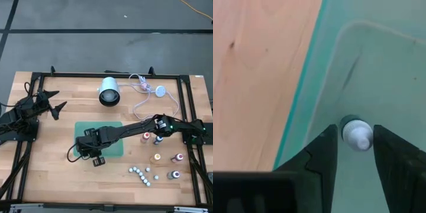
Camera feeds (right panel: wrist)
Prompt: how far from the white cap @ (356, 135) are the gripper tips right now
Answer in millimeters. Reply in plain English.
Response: The white cap @ (356, 135) is located 3 mm from the end effector's fingertips.

